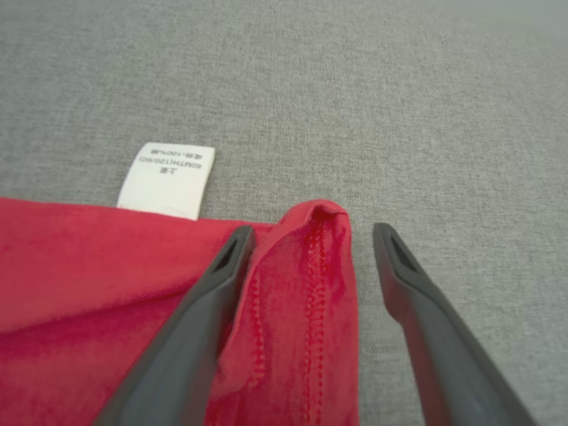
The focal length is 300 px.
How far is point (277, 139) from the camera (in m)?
0.127
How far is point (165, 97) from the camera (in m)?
0.126
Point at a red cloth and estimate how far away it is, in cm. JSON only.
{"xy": [55, 281], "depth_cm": 8.7}
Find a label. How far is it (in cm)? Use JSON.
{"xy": [165, 184], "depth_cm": 10.6}
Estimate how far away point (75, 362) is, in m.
0.081
